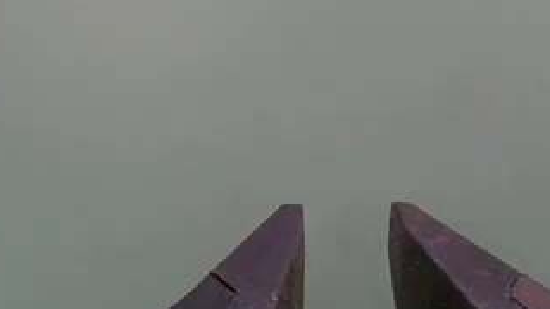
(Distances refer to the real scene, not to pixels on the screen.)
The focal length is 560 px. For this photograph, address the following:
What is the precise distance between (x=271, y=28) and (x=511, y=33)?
2.41 inches

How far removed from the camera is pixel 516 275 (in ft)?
0.250

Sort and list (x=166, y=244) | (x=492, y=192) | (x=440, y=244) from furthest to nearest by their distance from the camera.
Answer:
(x=166, y=244), (x=492, y=192), (x=440, y=244)

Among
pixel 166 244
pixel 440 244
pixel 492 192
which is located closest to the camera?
pixel 440 244

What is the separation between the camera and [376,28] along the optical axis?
0.142 metres

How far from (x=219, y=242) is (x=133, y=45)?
0.213 ft

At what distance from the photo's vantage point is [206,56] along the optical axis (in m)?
0.159

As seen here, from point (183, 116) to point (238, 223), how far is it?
0.112ft

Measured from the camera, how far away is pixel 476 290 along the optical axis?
72mm

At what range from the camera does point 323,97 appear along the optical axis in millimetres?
144

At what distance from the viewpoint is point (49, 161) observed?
0.172m

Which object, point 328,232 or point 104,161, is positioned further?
point 104,161

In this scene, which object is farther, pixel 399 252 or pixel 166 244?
pixel 166 244

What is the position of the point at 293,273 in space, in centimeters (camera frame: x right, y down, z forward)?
(0.3, 1.7, 8.1)

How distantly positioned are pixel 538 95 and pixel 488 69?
1.3cm

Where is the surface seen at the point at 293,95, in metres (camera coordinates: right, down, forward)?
(0.005, -0.015, 0.147)

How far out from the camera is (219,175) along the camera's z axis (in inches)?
5.93

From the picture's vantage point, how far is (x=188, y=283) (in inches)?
5.84

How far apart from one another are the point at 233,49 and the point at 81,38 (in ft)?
0.173

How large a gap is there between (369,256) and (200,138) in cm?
5.5

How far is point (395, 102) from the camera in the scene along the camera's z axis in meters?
0.137

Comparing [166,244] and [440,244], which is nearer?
[440,244]

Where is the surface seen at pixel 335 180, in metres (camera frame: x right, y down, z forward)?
(0.015, 0.006, 0.139)
